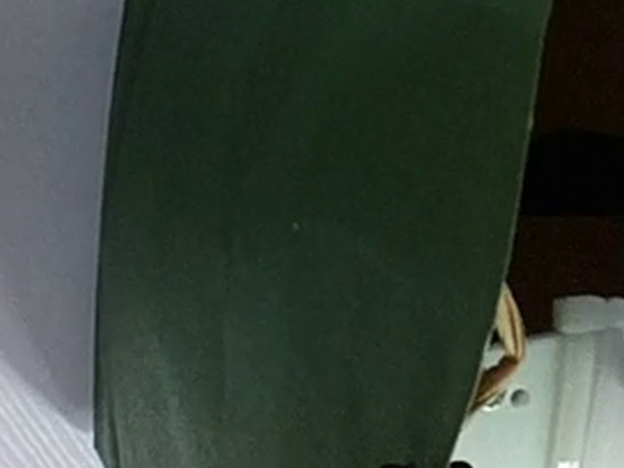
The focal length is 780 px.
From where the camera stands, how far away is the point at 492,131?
88mm

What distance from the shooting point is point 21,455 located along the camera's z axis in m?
0.338

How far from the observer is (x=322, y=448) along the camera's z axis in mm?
118

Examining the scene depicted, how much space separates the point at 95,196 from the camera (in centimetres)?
33.4

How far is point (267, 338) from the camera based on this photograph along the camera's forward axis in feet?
0.458

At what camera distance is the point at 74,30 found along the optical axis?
1.045ft

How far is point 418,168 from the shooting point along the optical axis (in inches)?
3.97

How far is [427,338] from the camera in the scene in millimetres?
96

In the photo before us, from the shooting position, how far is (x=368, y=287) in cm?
11.0
